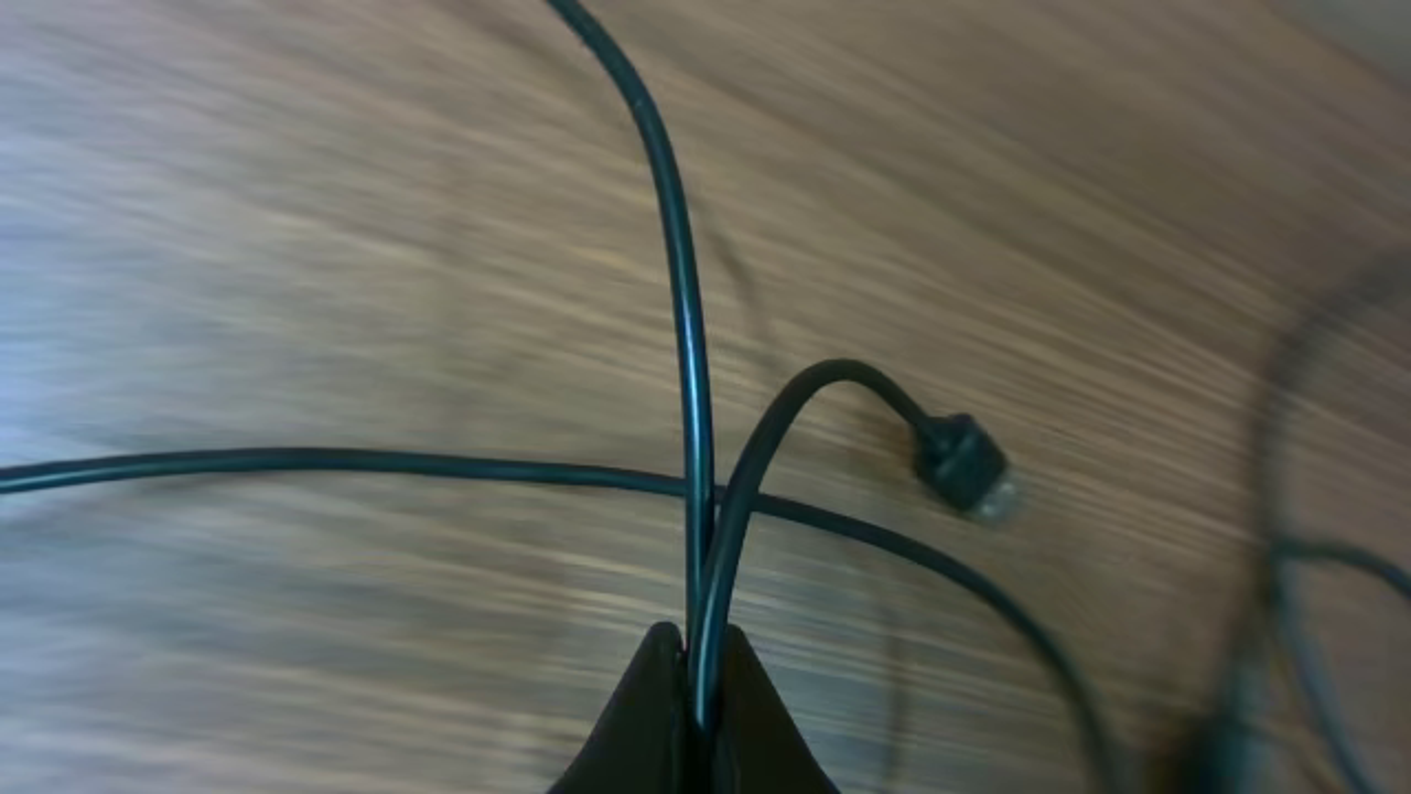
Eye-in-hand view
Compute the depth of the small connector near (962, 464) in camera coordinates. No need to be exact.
About 0.15 metres
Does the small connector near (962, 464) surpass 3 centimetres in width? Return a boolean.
False
